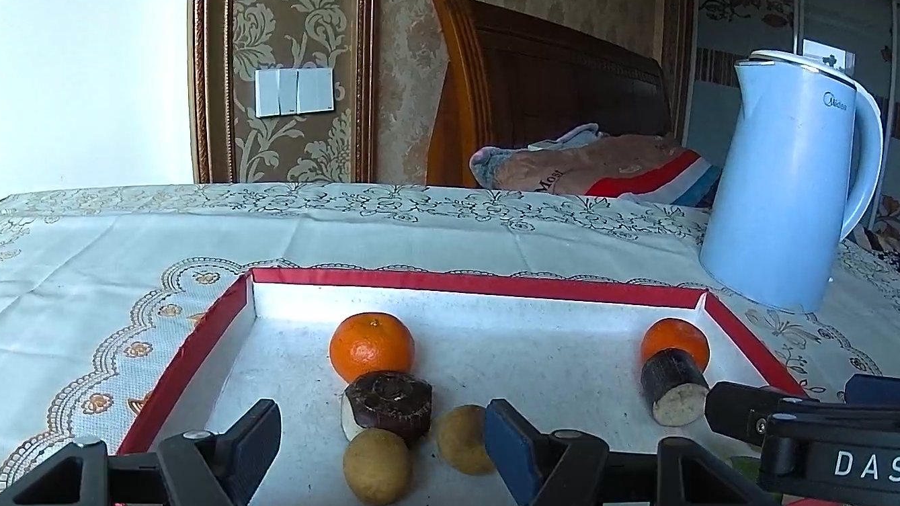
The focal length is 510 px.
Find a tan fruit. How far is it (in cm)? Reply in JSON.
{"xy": [375, 458], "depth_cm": 18.4}
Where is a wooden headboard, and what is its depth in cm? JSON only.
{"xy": [524, 79], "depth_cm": 130.1}
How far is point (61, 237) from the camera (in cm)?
44.5
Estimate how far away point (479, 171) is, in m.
1.153
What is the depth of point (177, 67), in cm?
74.8
